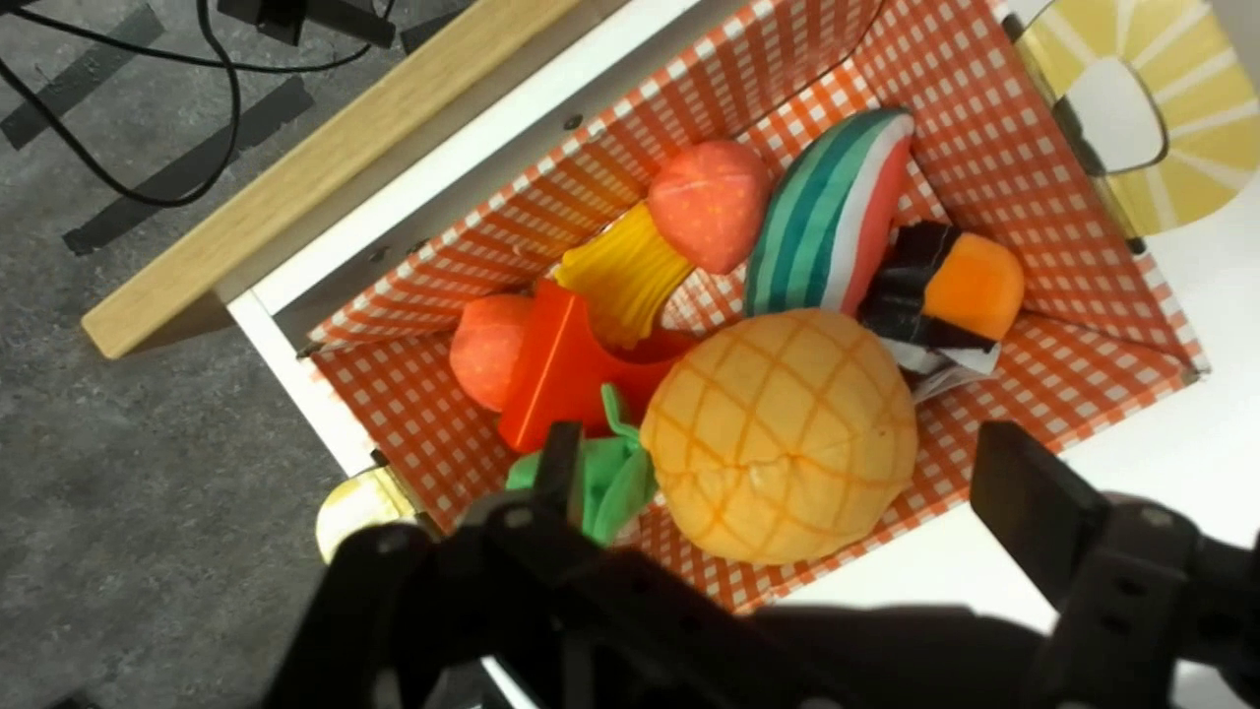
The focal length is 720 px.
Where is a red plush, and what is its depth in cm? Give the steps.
Position in the image: (711, 185)
Endpoints: (677, 250), (751, 149)
Apparent span = sqrt((751 - 677)**2 + (250 - 149)**2) = 125 px
True span ~ 4.9 cm
Depth = focal length * true span / apparent span = 720 * 4.9 / 125 = 28.2 cm
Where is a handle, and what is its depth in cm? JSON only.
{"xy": [1162, 35], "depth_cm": 20.1}
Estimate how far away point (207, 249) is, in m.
0.238
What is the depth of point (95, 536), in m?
1.313
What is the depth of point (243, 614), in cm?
131.5
